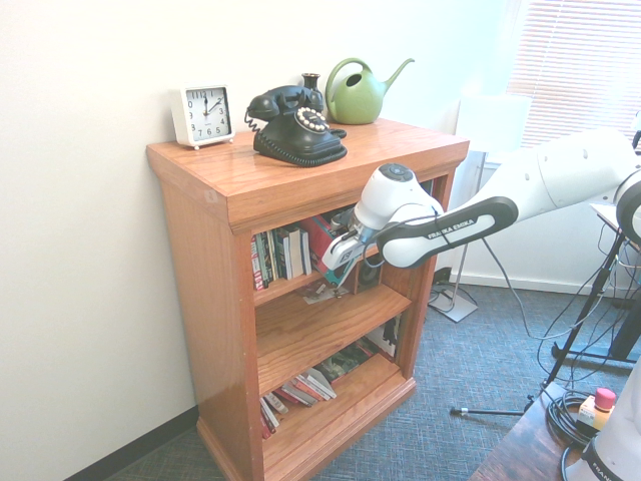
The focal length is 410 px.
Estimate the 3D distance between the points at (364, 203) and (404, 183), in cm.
10.0
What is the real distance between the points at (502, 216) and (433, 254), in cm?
13.6
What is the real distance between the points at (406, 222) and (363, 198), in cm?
12.7
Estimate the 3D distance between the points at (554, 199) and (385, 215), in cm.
30.6
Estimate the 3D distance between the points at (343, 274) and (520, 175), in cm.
49.3
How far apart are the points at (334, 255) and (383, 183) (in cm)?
19.5
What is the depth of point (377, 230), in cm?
86.8
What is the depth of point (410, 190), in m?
0.795
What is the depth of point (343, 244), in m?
0.878
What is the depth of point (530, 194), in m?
0.643
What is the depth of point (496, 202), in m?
0.649
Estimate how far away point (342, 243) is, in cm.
87.2
